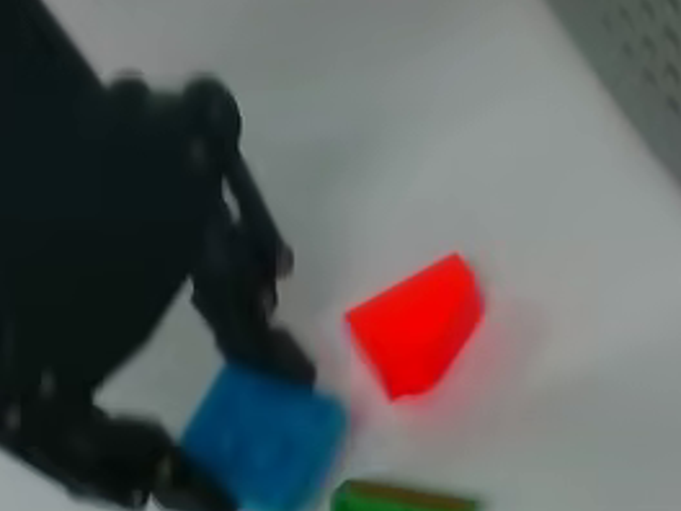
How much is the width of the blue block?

About 33 mm

